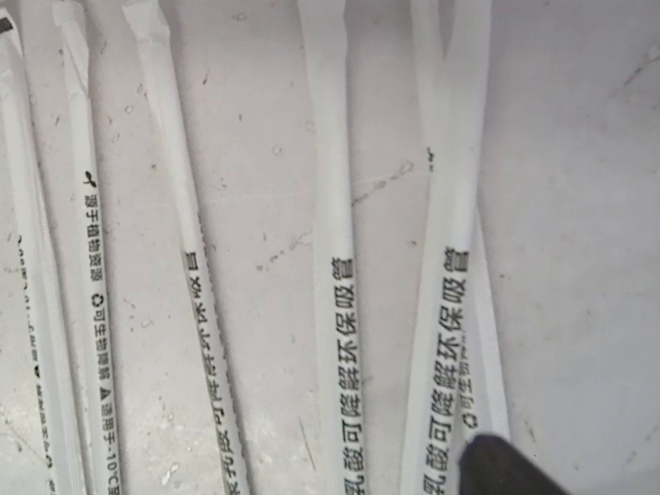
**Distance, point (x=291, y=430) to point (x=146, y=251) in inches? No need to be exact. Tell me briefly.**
3 inches or so.

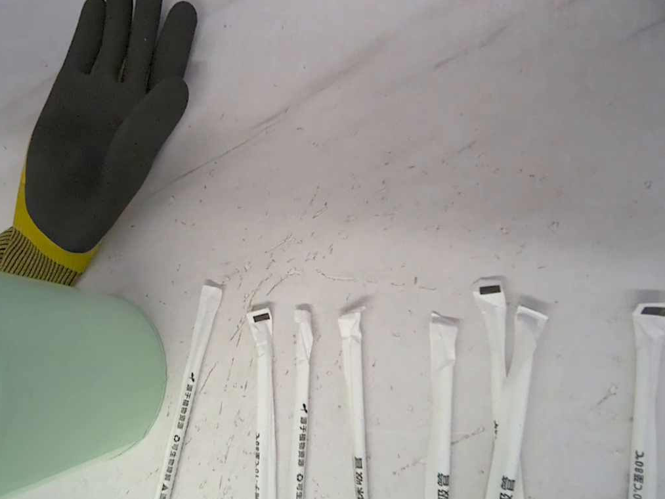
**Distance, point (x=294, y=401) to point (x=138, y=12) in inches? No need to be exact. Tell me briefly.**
11 inches or so.

